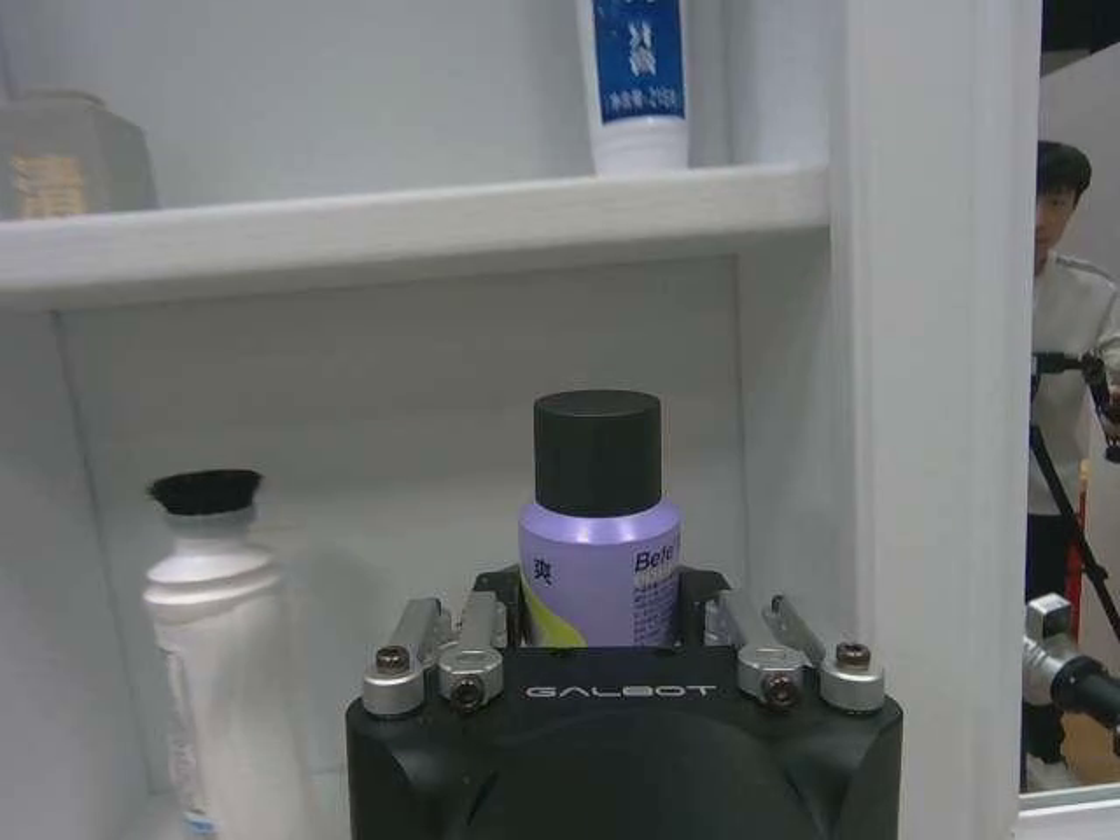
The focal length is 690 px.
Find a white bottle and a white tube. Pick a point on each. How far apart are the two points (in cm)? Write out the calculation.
White bottle: pixel (214, 674), depth ≈ 20.6 cm
White tube: pixel (632, 83), depth ≈ 22.1 cm
Gap in the image plane ≈ 22.5 cm
Depth gap = 22.1 - 20.6 = 1.5 cm
Straight-line distance = √(gap in the image plane² + depth gap²) = √(22.5² + 1.5²) = 22.5 cm
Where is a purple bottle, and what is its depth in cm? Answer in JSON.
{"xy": [601, 566], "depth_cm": 17.7}
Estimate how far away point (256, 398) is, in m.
0.279
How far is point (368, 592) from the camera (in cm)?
29.5
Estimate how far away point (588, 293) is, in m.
0.281
